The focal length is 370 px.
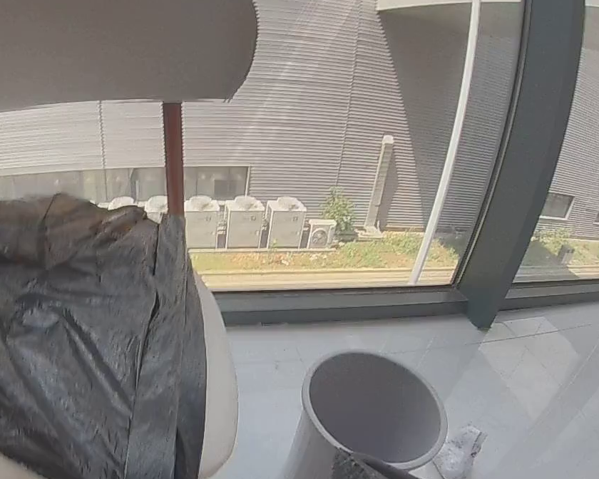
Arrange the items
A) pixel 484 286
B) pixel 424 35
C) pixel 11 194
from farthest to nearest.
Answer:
pixel 484 286 > pixel 424 35 > pixel 11 194

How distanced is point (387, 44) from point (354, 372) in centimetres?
74.6

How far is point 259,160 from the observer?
35.78 inches

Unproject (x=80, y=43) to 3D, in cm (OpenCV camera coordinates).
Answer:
(-19.3, -19.9, 29.3)

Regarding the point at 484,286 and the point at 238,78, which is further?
the point at 484,286

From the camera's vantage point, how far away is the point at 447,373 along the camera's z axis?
1000 millimetres

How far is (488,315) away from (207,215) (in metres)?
0.935

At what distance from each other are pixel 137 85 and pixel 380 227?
2.862 ft

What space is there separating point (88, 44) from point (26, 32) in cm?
6.7

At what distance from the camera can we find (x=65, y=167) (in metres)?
0.734

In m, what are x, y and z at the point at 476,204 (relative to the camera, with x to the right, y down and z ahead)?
(0.565, -0.114, 1.213)

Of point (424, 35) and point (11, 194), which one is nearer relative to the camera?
point (11, 194)

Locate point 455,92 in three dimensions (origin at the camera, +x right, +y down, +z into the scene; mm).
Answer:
(440, -390, 1021)

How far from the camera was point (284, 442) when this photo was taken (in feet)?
2.290

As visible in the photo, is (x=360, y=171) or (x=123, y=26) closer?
(x=123, y=26)

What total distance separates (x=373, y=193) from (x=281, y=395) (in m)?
0.581

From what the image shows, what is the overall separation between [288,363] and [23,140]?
0.836 m

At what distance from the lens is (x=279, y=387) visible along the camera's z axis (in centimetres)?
82.9

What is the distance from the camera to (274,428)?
2.372 ft

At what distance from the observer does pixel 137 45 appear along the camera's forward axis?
12.38 inches

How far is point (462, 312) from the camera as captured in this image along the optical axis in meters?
1.272

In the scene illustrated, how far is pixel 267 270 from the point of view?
1053 mm

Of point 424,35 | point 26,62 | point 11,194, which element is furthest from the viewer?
point 424,35
